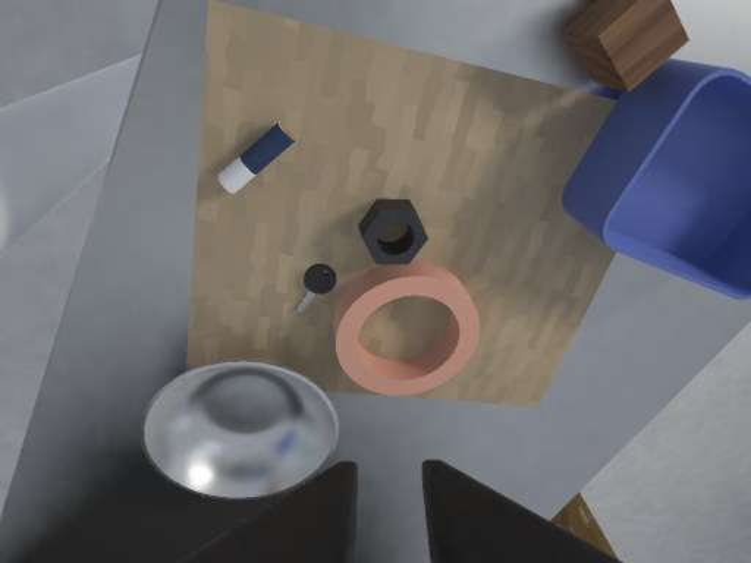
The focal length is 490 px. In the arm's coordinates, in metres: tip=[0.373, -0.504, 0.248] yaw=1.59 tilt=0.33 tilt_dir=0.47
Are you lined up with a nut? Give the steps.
Nut: at (401, 245)
Spot straight below the gripper: (321, 134)
Gap right in the picture ≈ 0.048 m
Gap up in the picture ≈ -0.075 m
Picture right, in the arm's axes = (cos(yaw), sin(yaw)) = (cos(1.59), sin(1.59)) = (-0.019, 1.000)
Picture up, in the arm's axes = (-sin(yaw), cos(yaw)) = (-1.000, -0.019)
Move = gap right * picture right + gap up * picture up = 0.048 * (-0.019, 1.000) + (-0.075) * (-1.000, -0.019) = (0.074, 0.049) m
New position = tip + move = (0.373, -0.504) + (0.074, 0.049) = (0.447, -0.455) m
Length of the move = sqrt(0.074^2 + 0.049^2) = 0.089 m
Lined up (within 0.02 m)? 0.089 >= 0.02, so no
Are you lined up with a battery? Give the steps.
Battery: at (255, 157)
Spot straight below the gripper: (321, 134)
Gap right in the picture ≈ -0.039 m
Gap up in the picture ≈ -0.007 m
Picture right, in the arm's axes = (cos(yaw), sin(yaw)) = (cos(1.59), sin(1.59)) = (-0.019, 1.000)
Picture up, in the arm's axes = (-sin(yaw), cos(yaw)) = (-1.000, -0.019)
Move = gap right * picture right + gap up * picture up = -0.039 * (-0.019, 1.000) + (-0.007) * (-1.000, -0.019) = (0.008, -0.039) m
New position = tip + move = (0.373, -0.504) + (0.008, -0.039) = (0.381, -0.543) m
Length of the move = sqrt(0.008^2 + (-0.039)^2) = 0.040 m
Lined up (within 0.02 m)? 0.040 >= 0.02, so no
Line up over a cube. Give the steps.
Cube: at (625, 40)
Spot straight below the gripper: (321, 134)
Gap right in the picture ≈ 0.163 m
Gap up in the picture ≈ 0.048 m
Picture right, in the arm's axes = (cos(yaw), sin(yaw)) = (cos(1.59), sin(1.59)) = (-0.019, 1.000)
Picture up, in the arm's axes = (-sin(yaw), cos(yaw)) = (-1.000, -0.019)
Move = gap right * picture right + gap up * picture up = 0.163 * (-0.019, 1.000) + 0.048 * (-1.000, -0.019) = (-0.051, 0.162) m
New position = tip + move = (0.373, -0.504) + (-0.051, 0.162) = (0.322, -0.342) m
Length of the move = sqrt((-0.051)^2 + 0.162^2) = 0.170 m
Lined up before moving (within 0.02 m)? 0.170 >= 0.02, so no
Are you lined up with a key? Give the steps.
Key: at (317, 283)
Spot straight below the gripper: (321, 134)
Gap right in the picture ≈ -0.011 m
Gap up in the picture ≈ -0.102 m
Picture right, in the arm's axes = (cos(yaw), sin(yaw)) = (cos(1.59), sin(1.59)) = (-0.019, 1.000)
Picture up, in the arm's axes = (-sin(yaw), cos(yaw)) = (-1.000, -0.019)
Move = gap right * picture right + gap up * picture up = -0.011 * (-0.019, 1.000) + (-0.102) * (-1.000, -0.019) = (0.102, -0.009) m
New position = tip + move = (0.373, -0.504) + (0.102, -0.009) = (0.475, -0.513) m
Length of the move = sqrt(0.102^2 + (-0.009)^2) = 0.102 m
Lined up (within 0.02 m)? 0.102 >= 0.02, so no
